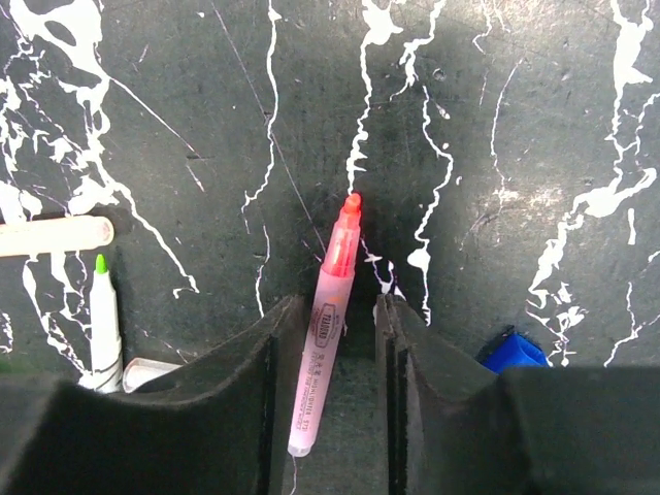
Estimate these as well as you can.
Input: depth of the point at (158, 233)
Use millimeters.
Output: 157 mm
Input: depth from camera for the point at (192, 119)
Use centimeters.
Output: 13.9 cm
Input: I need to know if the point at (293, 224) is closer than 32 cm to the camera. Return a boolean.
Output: True
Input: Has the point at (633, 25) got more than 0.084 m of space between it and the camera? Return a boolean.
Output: True
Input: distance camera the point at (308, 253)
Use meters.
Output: 0.148 m
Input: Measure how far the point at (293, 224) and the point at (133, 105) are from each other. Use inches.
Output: 2.4 in
